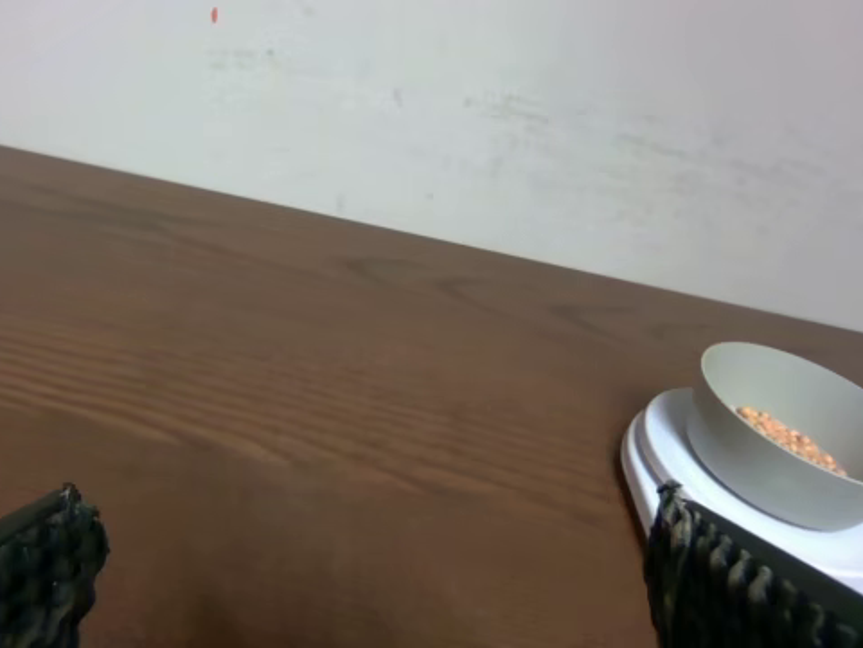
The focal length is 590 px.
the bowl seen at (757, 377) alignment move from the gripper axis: Right by 9.5 inches, down by 4.8 inches
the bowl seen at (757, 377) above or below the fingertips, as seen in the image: Above
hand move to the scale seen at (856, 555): Right by 9.8 inches, down by 6.6 inches, forward by 5.8 inches
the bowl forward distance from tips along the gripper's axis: 9.7 inches
